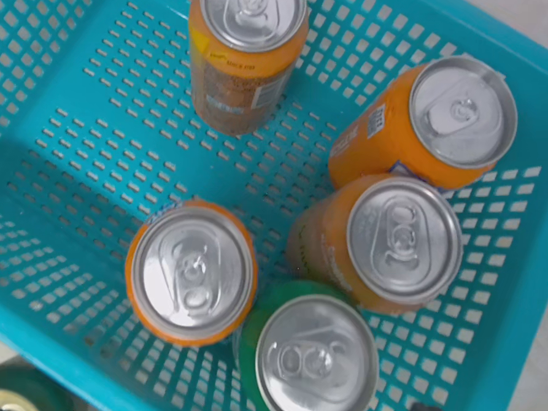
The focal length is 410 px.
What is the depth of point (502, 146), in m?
0.20
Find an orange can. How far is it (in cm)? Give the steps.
Position in the image: (192, 254)
Edges: (127, 287), (255, 260)
Size in pixels = √((255 − 127)² + (287 − 260)²) = 131 px
Actual size ≈ 5.8 cm
Depth = focal length × actual size ÷ size in pixels = 410 × 5.8 ÷ 131 = 18.2 cm
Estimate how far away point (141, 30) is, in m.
0.33
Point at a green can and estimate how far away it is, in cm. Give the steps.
Position in the image: (306, 351)
Edges: (257, 407), (359, 313)
Size in pixels = √((359 − 257)² + (407 − 313)²) = 139 px
Actual size ≈ 5.9 cm
Depth = focal length × actual size ÷ size in pixels = 410 × 5.9 ÷ 139 = 17.4 cm
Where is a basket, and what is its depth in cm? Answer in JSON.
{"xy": [3, 132], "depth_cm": 29.1}
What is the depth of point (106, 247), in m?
0.29
